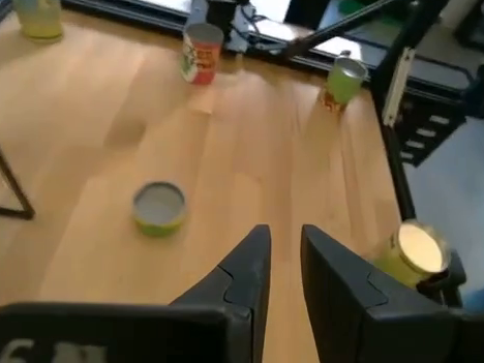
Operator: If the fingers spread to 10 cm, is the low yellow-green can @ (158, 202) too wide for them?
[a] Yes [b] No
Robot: [b]
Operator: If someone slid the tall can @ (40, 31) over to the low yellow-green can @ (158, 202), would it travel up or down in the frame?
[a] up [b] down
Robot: [b]
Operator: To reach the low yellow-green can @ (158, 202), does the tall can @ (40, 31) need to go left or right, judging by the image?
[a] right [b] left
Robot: [a]
